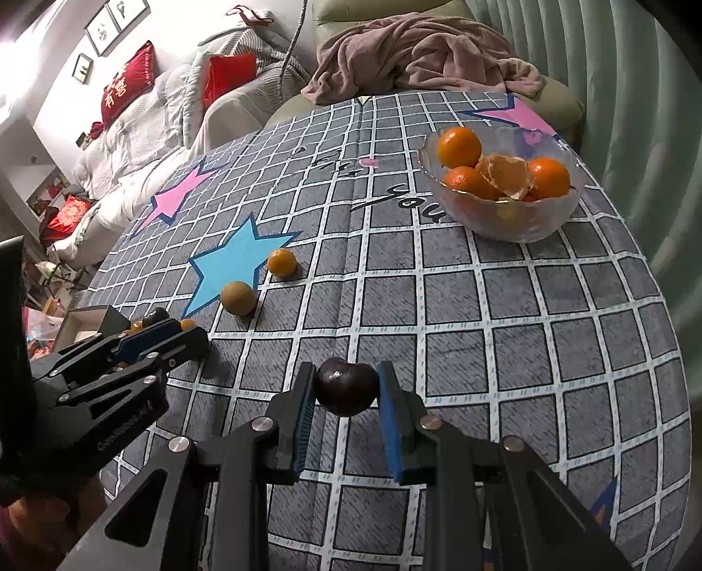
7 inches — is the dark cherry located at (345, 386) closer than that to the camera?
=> yes
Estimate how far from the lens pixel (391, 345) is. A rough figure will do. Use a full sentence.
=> In this image, the depth of pixel (391, 345) is roughly 6 inches.
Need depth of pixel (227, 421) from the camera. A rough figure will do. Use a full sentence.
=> The camera is separated from pixel (227, 421) by 6 inches.
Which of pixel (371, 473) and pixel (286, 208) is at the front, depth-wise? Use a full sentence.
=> Looking at pixel (371, 473) and pixel (286, 208), the camera sits closer to pixel (371, 473).
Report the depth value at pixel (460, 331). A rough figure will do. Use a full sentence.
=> The distance from the camera to pixel (460, 331) is 6 inches.
